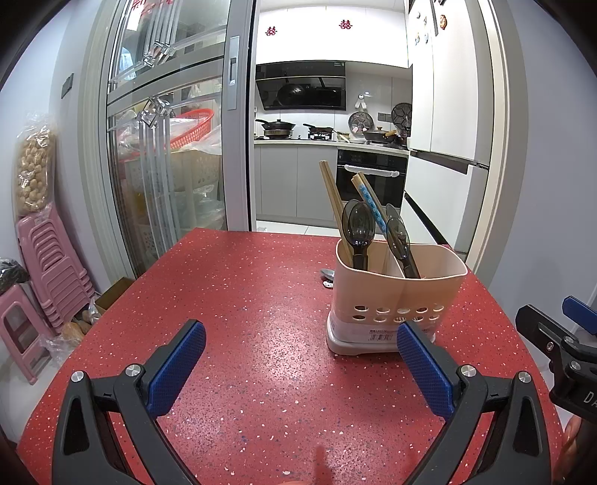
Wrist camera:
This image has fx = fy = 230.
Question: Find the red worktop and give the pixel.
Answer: x=238, y=299

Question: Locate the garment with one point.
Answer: I can't find the garment in this picture.

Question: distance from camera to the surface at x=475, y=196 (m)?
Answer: approx. 0.506 meters

